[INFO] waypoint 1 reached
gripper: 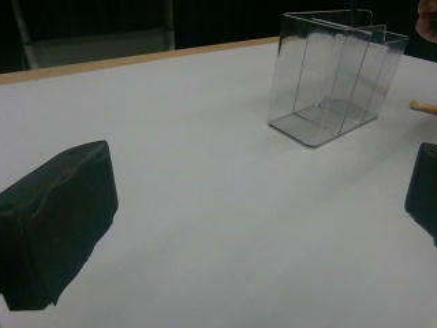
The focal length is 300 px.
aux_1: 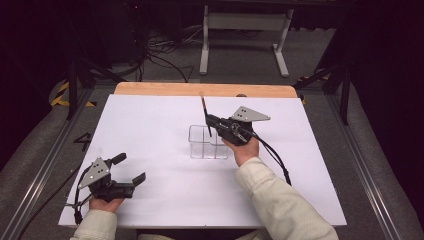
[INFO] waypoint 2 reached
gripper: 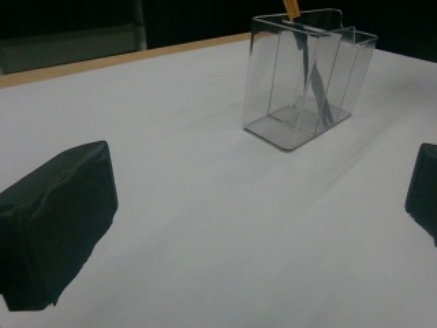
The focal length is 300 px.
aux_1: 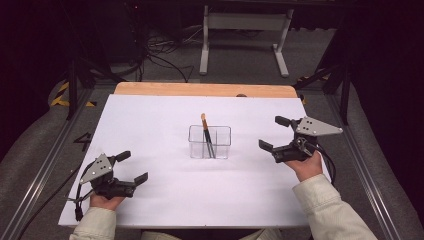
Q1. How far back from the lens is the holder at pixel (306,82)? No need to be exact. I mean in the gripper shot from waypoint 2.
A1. 232 mm

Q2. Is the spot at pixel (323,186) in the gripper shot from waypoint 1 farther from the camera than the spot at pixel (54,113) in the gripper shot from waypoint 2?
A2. no

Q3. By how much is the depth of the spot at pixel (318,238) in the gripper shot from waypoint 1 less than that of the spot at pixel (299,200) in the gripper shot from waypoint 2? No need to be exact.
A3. 35 mm

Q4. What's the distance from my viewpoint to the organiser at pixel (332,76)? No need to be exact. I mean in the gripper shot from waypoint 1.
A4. 231 mm

